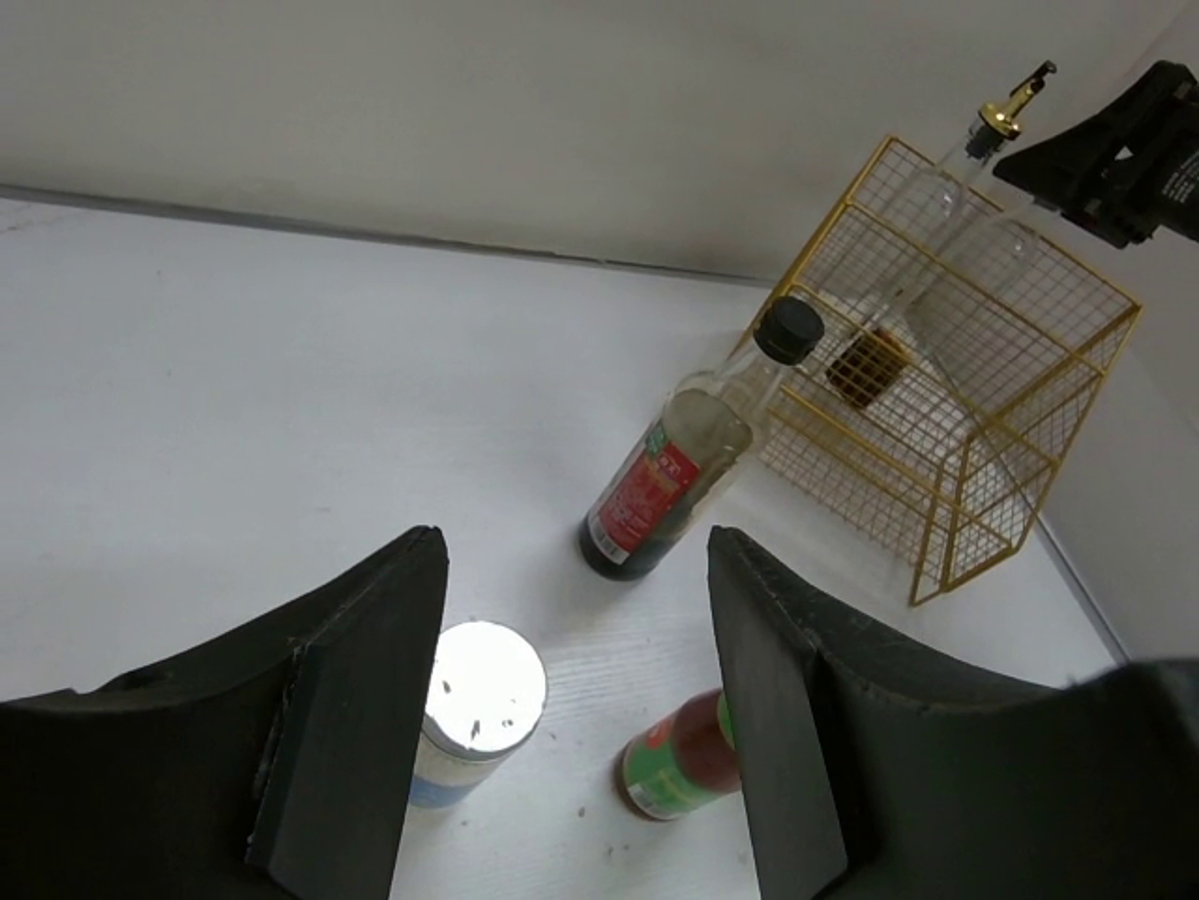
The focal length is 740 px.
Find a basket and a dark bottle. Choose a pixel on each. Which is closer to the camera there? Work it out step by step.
Basket: pixel (930, 426), depth ≈ 80.3 cm
Dark bottle: pixel (714, 422), depth ≈ 41.4 cm
Comparison: 41.4 < 80.3
Closer: dark bottle
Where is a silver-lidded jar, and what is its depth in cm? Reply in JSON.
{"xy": [489, 689], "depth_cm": 30.3}
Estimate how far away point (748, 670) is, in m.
0.108
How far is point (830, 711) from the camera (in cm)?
6.9
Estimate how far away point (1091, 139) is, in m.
0.499
